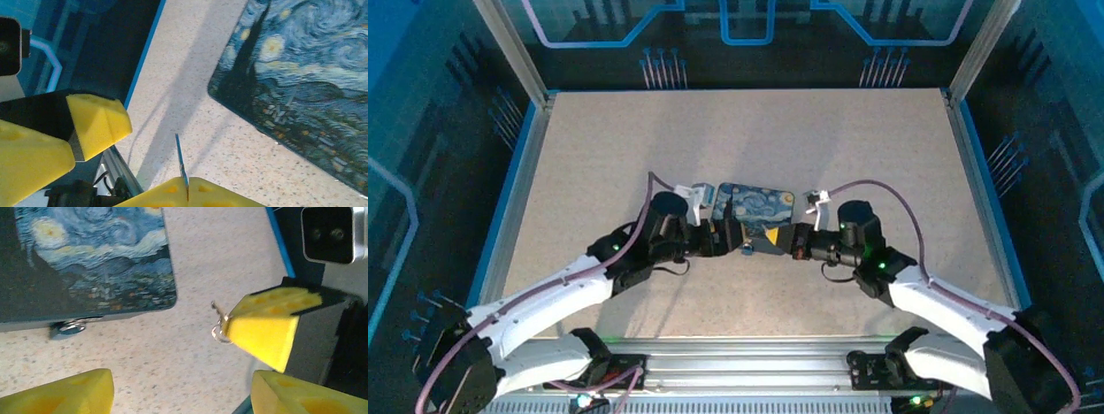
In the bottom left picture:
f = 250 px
Input: Does the hand's line of travel pass the painted tin at (77,234) at a distance of 3 cm or less?
A) No B) Yes
Output: A
Input: By how much should the gripper move forward to bring its tips level with the painted tin at (77,234)?
A) 11.6 cm B) 7.0 cm
Output: A
